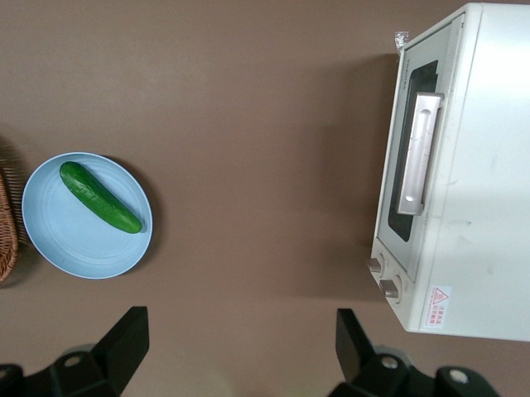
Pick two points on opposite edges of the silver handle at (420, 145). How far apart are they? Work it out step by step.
Real size ≈ 13.3 cm
Edges: (408, 214), (430, 92)
Apparent size = sqrt((430 - 408)^2 + (214 - 92)^2) = 124 px
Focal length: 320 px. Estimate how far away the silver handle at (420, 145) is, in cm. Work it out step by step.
Depth = focal length * real size / apparent size = 320 * 13.3 / 124 = 34.3 cm
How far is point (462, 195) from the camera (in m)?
0.335
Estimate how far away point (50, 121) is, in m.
0.528
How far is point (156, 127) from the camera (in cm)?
52.7
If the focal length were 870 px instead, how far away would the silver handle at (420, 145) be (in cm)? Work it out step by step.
Depth = focal length * real size / apparent size = 870 * 13.3 / 124 = 93.3 cm
